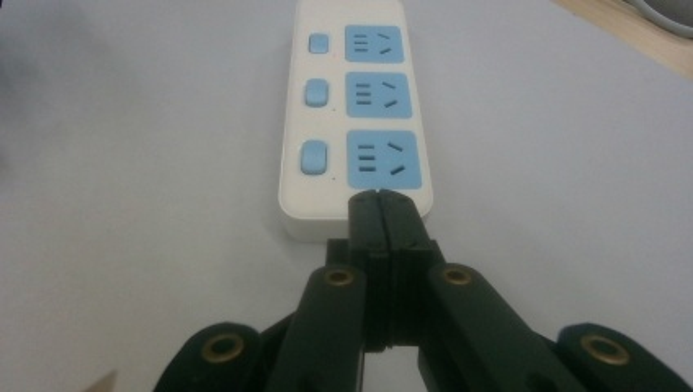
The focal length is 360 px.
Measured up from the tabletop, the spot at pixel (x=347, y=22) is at 0.03 metres.
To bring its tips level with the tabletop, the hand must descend 0.07 metres.
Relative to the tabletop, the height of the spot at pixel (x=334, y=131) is 0.03 metres.
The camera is 0.17 metres above the tabletop.
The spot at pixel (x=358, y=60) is 0.03 metres above the tabletop.
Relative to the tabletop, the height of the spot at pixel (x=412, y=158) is 0.03 metres.
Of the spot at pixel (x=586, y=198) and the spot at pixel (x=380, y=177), the spot at pixel (x=380, y=177) is higher.
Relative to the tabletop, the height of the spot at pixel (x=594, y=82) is 0.00 metres.
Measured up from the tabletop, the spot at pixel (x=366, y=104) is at 0.03 metres.
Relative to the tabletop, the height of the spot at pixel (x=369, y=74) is 0.03 metres.
